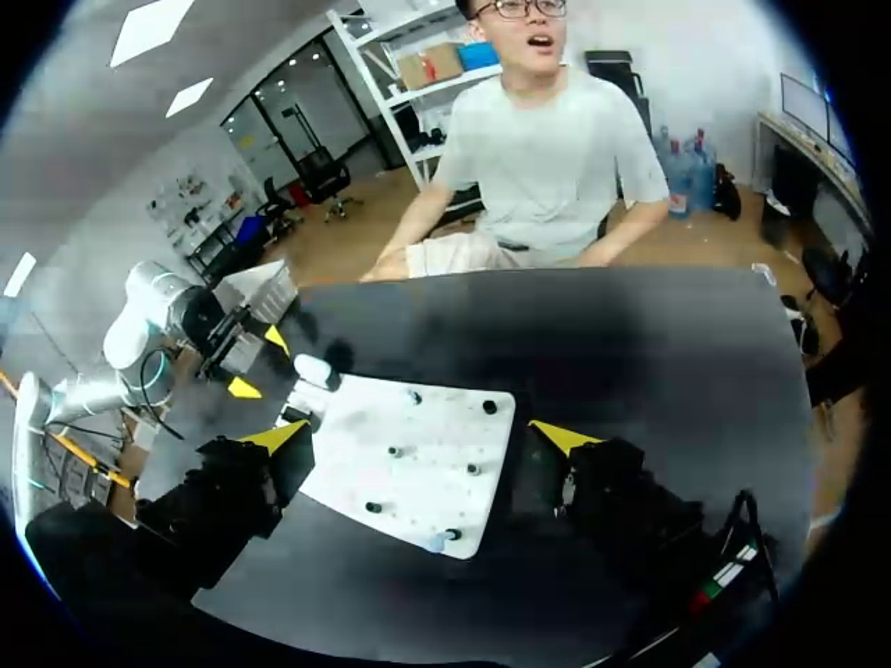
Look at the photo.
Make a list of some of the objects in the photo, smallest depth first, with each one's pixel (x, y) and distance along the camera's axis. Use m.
- white board: [419, 465], 0.253 m
- white metal shelf: [408, 96], 1.375 m
- black office chair: [323, 178], 2.776 m
- black office chair: [276, 206], 3.561 m

